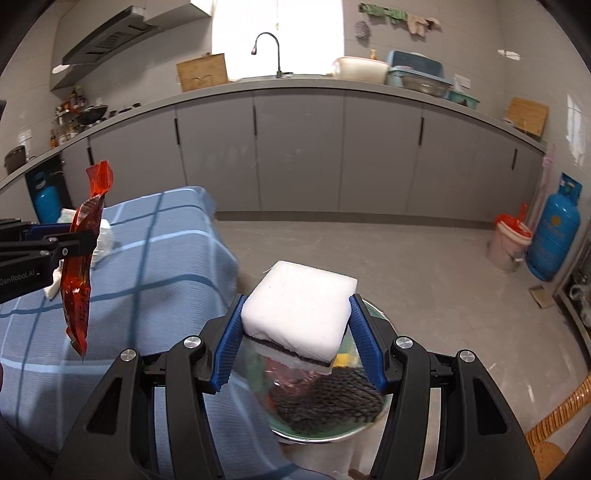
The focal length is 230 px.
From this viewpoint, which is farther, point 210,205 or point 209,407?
point 210,205

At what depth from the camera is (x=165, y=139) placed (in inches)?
39.22

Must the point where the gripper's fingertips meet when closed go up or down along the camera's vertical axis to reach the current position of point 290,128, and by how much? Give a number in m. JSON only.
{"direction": "up", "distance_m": 0.573}

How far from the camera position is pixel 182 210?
0.369 metres

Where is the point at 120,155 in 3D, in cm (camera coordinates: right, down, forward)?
(-108.9, -54.4, 103.1)

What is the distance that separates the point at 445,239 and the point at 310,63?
1438 millimetres

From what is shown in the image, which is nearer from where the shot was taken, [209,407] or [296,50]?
[209,407]

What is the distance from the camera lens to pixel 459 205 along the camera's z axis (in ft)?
3.695

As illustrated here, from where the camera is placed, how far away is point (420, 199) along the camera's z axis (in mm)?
1138

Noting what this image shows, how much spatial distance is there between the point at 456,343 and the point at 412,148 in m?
0.921

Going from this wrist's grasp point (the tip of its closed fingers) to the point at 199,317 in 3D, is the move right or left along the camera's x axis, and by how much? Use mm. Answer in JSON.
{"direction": "left", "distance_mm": 90}

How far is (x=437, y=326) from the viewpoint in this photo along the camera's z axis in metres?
0.694

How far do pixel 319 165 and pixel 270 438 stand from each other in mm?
1090

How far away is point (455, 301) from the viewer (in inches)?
30.49

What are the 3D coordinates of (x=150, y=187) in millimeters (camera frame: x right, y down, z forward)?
(-888, -337, 1161)

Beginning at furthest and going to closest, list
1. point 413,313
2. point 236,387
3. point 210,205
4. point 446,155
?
point 446,155 → point 413,313 → point 210,205 → point 236,387

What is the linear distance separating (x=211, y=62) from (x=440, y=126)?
4.601 ft

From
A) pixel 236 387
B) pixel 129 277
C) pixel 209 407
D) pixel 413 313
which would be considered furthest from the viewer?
pixel 413 313

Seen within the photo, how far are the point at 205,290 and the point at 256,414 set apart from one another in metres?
0.138

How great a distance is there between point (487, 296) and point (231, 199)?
141.6 cm

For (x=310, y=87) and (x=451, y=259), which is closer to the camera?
(x=310, y=87)

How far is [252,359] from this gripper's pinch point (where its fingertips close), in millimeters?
231

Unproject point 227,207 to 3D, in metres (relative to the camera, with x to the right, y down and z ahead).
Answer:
(-0.386, -0.199, 1.236)

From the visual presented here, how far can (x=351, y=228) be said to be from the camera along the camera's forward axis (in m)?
1.229

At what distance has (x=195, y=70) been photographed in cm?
106.3

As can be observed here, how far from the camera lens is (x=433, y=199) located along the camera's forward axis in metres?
1.126

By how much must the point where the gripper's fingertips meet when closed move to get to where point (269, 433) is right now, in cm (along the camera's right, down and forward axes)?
(-2.6, 14.7, 3.2)
